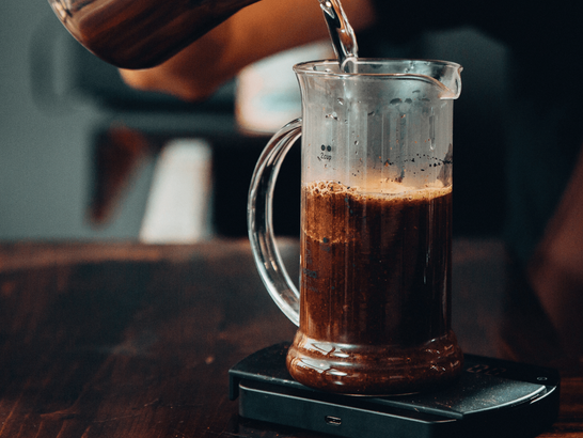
Input: If you measured straight from the point at (x=343, y=104) to the glass beaker at (x=366, y=225) with a ruler, what would you get?
A. 237mm B. 126mm C. 443mm D. 67mm
Output: D
Input: If you measured straight from the glass carafe handle at (x=265, y=222) to the point at (x=328, y=90) with a ruler, what would you get?
A. 71mm B. 101mm
Output: B
Input: If you measured straight from the point at (x=243, y=29) to the point at (x=430, y=254) with a ruler, what would you get?
A. 833mm B. 1532mm C. 453mm D. 247mm
Output: C
